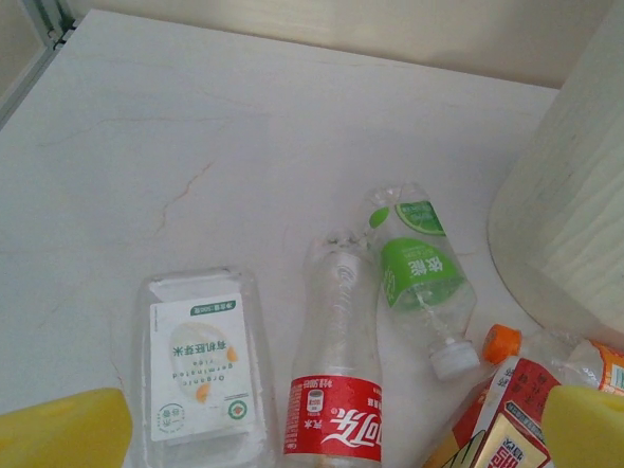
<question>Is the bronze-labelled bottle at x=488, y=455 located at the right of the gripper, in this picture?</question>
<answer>Yes.</answer>
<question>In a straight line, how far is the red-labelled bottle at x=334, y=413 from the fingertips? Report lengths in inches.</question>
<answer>6.5 inches.</answer>
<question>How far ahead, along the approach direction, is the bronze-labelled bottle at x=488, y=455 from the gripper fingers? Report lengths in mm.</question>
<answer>98 millimetres.</answer>
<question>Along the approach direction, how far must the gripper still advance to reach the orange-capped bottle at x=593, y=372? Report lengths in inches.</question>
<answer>6.1 inches.</answer>
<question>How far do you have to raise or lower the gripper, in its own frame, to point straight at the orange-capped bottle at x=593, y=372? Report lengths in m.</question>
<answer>Down 0.127 metres.</answer>
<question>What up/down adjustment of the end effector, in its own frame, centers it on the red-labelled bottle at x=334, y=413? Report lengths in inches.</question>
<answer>Down 4.8 inches.</answer>
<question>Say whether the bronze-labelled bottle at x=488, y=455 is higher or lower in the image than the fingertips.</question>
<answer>Lower.</answer>
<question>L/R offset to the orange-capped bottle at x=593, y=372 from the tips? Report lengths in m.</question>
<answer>Right 0.182 metres.</answer>
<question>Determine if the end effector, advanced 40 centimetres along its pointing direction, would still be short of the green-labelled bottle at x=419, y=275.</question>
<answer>No.</answer>
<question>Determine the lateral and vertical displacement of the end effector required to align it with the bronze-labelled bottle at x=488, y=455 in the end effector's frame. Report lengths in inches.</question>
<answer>Right 3.6 inches; down 5.5 inches.</answer>
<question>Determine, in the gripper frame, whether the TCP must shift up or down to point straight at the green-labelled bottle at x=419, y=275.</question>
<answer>Down.</answer>
